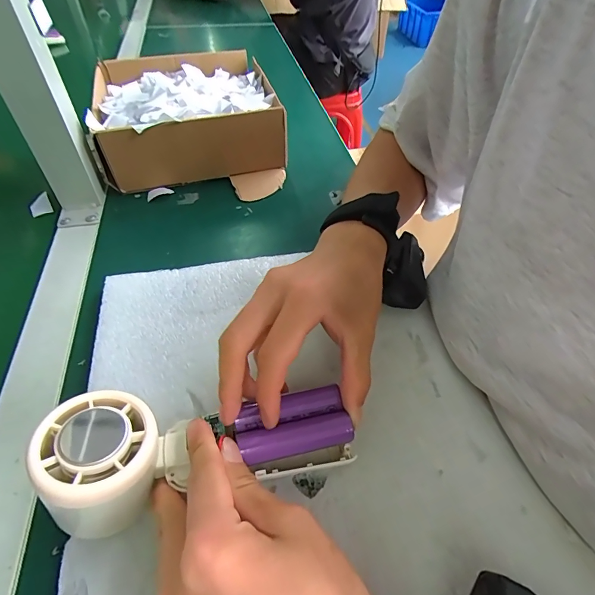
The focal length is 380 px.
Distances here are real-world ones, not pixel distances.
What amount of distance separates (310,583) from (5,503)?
0.196 metres

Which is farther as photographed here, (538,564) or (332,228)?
(332,228)

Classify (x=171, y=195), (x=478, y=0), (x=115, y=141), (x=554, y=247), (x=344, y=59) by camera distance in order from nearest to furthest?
1. (x=554, y=247)
2. (x=478, y=0)
3. (x=115, y=141)
4. (x=171, y=195)
5. (x=344, y=59)

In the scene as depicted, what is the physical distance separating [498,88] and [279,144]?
23.5cm

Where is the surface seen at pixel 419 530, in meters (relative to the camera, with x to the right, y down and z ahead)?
(0.067, 0.128, 0.209)

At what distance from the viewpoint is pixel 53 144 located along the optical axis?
1.177ft

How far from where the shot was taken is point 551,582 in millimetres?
193

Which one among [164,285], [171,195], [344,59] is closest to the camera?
[164,285]

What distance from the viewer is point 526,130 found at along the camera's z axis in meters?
0.204

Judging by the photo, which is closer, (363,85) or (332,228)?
(332,228)

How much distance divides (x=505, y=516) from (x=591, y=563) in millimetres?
45

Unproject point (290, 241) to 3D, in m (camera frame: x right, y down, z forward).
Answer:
(-0.008, -0.060, 0.406)

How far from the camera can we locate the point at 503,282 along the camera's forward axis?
0.749 ft

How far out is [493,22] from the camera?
0.248 meters

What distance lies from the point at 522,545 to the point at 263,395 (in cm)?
16.0

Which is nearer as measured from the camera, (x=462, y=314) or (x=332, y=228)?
(x=462, y=314)

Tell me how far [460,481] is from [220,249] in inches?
11.32

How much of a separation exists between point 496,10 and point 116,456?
1.124 feet

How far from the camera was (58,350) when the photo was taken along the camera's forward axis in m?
0.286

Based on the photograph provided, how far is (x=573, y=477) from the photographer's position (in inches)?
7.65

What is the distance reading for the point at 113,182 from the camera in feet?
1.356

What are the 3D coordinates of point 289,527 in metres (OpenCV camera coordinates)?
(-0.003, 0.095, 0.157)

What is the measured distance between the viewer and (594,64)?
169 mm
